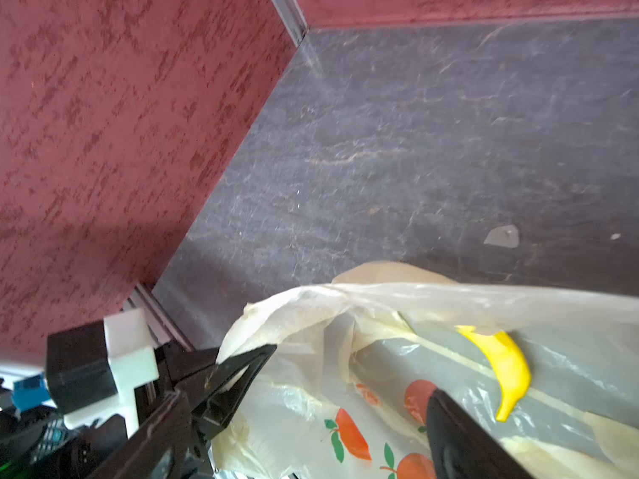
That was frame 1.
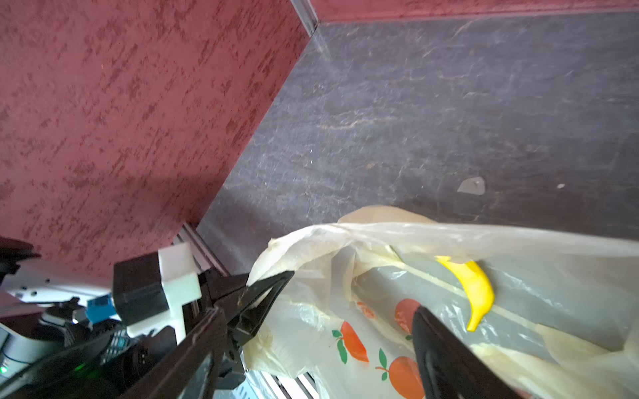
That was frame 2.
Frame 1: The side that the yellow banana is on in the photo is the right.
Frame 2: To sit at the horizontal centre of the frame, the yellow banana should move left.
